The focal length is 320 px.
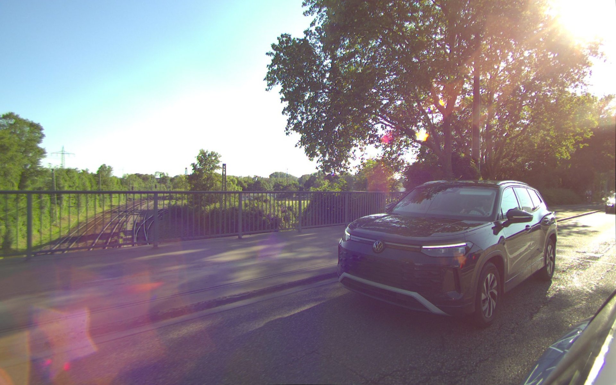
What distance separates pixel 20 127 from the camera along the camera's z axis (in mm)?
49426

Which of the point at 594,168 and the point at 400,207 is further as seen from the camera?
the point at 594,168

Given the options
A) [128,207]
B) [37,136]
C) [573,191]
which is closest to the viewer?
[128,207]

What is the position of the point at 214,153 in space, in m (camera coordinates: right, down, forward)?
(-17.37, -6.63, 61.81)

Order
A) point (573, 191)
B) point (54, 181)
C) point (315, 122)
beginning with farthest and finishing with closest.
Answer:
point (54, 181) → point (573, 191) → point (315, 122)

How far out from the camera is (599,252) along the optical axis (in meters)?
7.74

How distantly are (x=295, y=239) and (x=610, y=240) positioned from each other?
9.26m

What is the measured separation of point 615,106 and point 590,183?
49.9 feet

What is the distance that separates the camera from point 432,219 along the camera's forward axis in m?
4.08

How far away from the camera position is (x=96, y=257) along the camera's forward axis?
34472 mm

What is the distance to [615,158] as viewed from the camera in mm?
39187

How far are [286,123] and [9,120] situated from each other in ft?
181

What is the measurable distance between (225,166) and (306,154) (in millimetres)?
26336

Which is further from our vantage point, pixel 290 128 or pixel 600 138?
pixel 600 138

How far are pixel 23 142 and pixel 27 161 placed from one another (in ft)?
13.8

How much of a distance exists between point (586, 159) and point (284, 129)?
43028mm

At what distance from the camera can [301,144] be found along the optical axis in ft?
57.4

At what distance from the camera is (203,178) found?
2361 inches

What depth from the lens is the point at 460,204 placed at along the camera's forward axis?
568 cm

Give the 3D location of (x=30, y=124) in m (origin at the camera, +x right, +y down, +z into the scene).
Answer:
(-45.48, -10.32, 52.93)

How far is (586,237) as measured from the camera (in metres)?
9.91

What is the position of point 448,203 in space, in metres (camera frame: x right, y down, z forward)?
(2.64, 0.25, 5.84)

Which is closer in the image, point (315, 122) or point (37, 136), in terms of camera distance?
point (315, 122)
